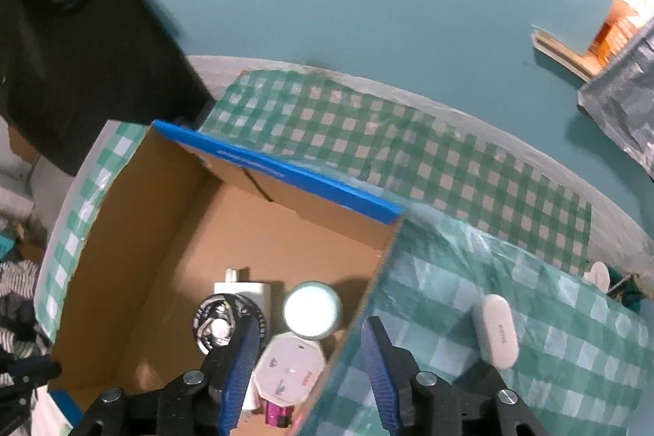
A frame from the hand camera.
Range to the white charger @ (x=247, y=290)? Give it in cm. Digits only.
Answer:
25.0
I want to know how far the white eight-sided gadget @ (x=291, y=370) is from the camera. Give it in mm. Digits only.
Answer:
228
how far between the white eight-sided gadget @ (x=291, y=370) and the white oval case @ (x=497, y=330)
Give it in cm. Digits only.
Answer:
18.8
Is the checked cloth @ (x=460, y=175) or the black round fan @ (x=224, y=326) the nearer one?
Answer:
black round fan
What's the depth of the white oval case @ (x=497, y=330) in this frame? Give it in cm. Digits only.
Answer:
21.0
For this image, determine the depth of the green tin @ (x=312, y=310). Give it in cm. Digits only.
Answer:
20.4
